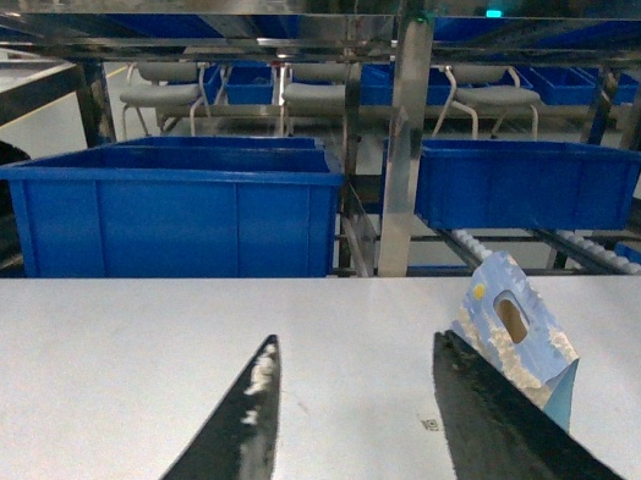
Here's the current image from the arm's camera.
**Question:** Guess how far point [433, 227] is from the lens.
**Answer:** Its depth is about 106.9 cm.

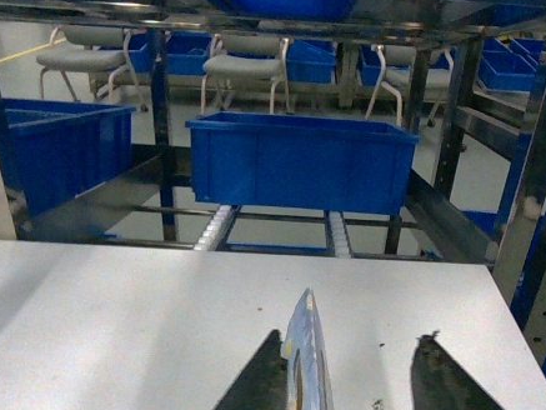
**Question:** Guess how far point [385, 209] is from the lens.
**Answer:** Its depth is about 103.6 cm.

